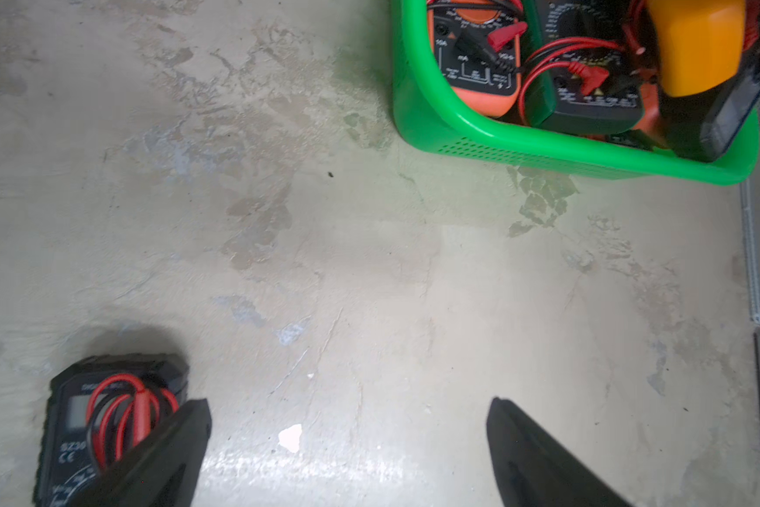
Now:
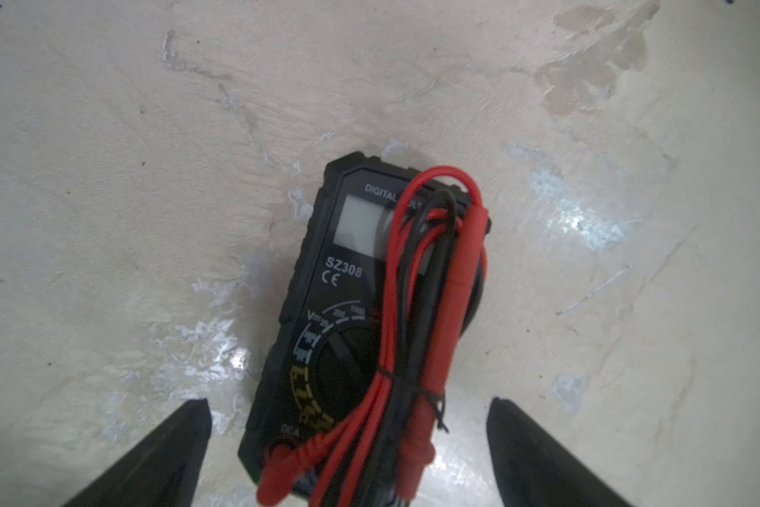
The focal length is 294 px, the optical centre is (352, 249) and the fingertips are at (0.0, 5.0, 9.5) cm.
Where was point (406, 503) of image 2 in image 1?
out of view
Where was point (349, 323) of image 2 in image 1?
[87, 482]
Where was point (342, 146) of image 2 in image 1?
[85, 340]
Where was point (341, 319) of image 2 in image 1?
[80, 481]
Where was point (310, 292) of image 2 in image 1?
[52, 475]
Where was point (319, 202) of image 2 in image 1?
[50, 408]
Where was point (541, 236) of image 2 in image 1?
[248, 348]
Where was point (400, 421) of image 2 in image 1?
out of view
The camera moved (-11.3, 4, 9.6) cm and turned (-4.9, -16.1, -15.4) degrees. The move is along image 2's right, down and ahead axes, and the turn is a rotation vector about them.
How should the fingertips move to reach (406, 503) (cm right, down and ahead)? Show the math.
Match in image 1: out of view, so can't triangulate
Estimated depth ≈ 9.6 cm
Right of the camera ≈ 1.8 cm
Down from the camera ≈ 7.8 cm
Offset = (right, down, depth) - fingertips = (1.8, 7.8, 9.6) - (0.0, 5.0, 9.5) = (1.8, 2.8, 0.1) cm
Between the fingers? no
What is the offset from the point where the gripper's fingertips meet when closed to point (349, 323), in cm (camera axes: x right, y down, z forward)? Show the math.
Match in image 1: (87, 482)
Lens distortion: small
Corrected for the turn = (87, 482) rotated by (4.9, 16.1, 15.4) degrees = (182, 356)
Shift in x = 182 - 349 = -167 px
Pixels from centre = 182 - 352 = -170 px
Depth = (focal length · move right - pixels from centre · move ahead) / shift = (294 · (-11.3) - (-170) · 9.6) / (-167) = (-3322.2 - (-1632)) / (-167) = -1690.2 / (-167) = 10.1 cm
Right of the camera = (x - centre x) · depth / focal length = (349 - 352) · 10.1 / 294 = -0.1 cm
Down from the camera = (y - centre y) · depth / focal length = (323 - 249) · 10.1 / 294 = 2.5 cm
Offset = (right, down, depth) - fingertips = (-0.1, 2.5, 10.1) - (0.0, 5.0, 9.5) = (-0.1, -2.5, 0.6) cm
Between the fingers? no
